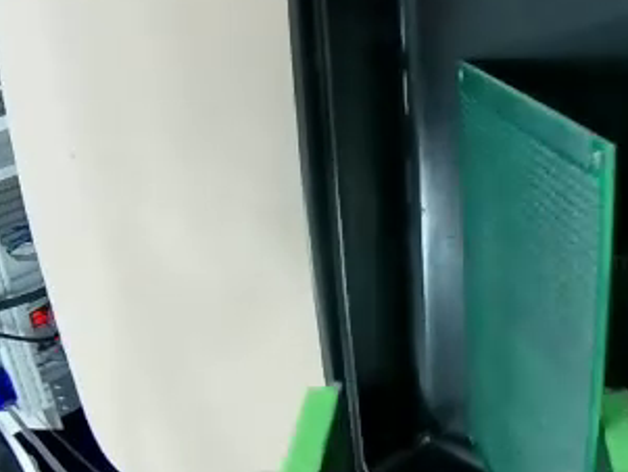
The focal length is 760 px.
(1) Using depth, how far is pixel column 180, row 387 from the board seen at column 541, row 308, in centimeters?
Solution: Looks like 28.1 cm.
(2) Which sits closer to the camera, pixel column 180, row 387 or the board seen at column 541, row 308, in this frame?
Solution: I'd say the board seen at column 541, row 308.
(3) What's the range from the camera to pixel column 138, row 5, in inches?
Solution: I'd estimate 11.6 in.
